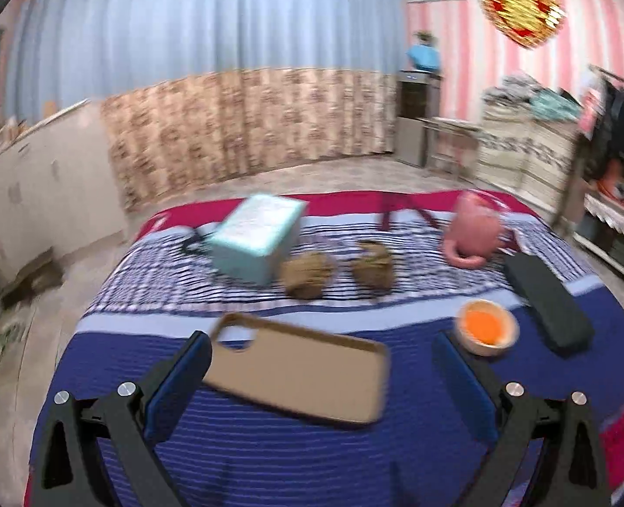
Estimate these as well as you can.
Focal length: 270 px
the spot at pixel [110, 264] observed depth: 50.1 inches
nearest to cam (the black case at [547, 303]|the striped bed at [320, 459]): the striped bed
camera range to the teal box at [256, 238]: 10.7 inches
